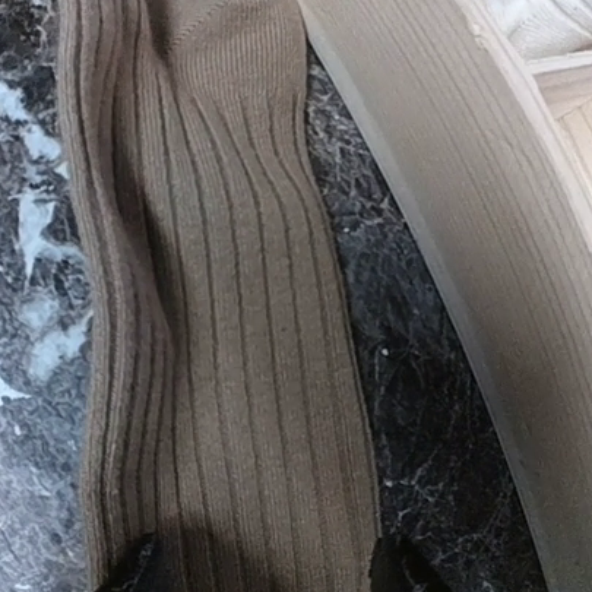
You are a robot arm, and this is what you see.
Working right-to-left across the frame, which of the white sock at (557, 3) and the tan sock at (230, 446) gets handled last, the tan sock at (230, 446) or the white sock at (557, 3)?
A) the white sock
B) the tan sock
B

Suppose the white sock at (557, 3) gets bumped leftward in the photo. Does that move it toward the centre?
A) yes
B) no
A

